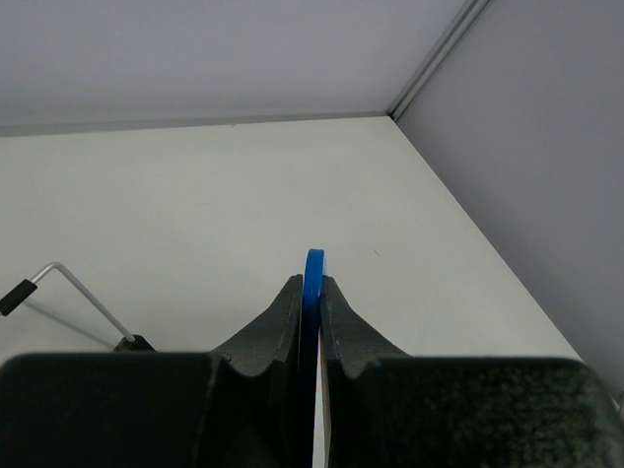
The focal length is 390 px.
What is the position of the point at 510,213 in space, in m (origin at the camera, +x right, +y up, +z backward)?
(0.407, 0.042, -0.787)

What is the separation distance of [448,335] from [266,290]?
0.290 m

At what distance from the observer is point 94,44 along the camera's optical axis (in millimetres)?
457

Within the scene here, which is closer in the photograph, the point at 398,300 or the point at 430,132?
the point at 398,300

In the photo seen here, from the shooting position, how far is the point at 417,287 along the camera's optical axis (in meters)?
0.608

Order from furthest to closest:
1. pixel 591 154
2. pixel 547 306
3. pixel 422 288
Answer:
pixel 547 306
pixel 591 154
pixel 422 288

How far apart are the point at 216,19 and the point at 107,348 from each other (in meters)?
0.425

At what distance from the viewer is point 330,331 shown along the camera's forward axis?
0.090m

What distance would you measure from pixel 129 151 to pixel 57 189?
0.108 meters

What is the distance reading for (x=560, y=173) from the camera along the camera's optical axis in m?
0.705

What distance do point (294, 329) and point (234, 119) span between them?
634 mm

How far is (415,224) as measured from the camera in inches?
27.72

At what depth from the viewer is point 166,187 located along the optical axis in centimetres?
50.6

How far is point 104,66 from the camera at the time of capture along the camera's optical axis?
1.588 feet

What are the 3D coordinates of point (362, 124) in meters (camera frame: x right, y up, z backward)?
(0.107, 0.233, -0.826)

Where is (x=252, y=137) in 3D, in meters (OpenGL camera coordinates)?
(-0.098, 0.159, -0.643)

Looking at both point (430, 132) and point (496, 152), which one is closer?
point (496, 152)

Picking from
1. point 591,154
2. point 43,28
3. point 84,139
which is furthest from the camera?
point 591,154

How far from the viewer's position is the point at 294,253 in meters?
0.536

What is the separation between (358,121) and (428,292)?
40.3cm

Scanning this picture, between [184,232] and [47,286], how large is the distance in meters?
0.154

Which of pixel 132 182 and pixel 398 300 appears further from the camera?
pixel 398 300

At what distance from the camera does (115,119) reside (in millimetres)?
556
